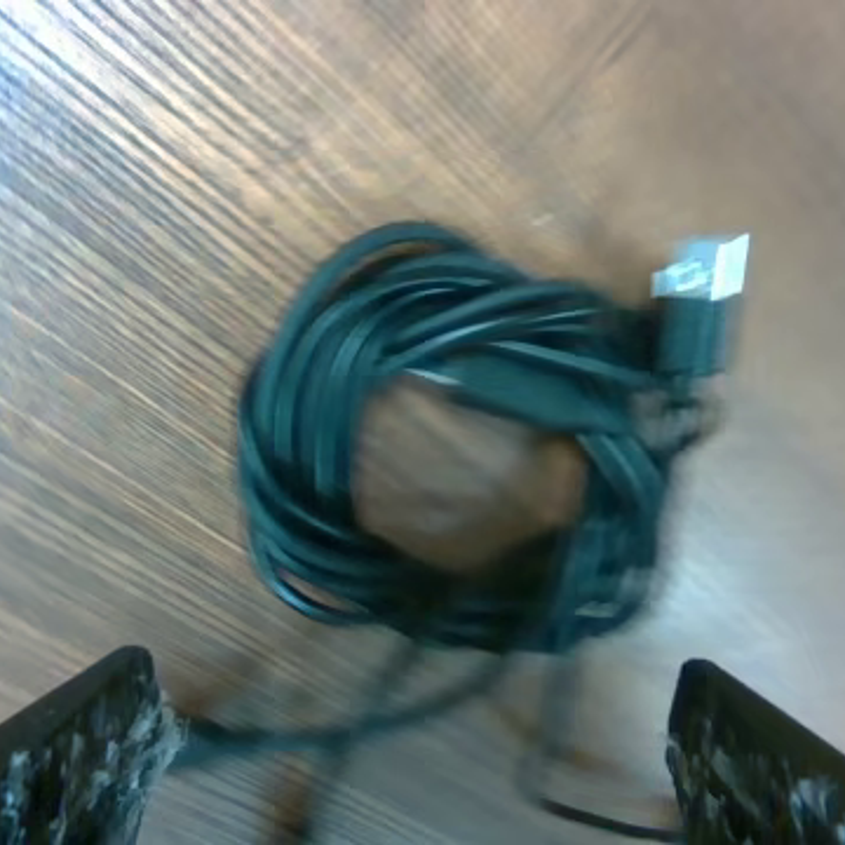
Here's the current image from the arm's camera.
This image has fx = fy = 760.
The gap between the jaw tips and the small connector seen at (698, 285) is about 120 millimetres.
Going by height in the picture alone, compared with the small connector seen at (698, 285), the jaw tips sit lower.
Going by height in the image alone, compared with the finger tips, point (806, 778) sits lower.
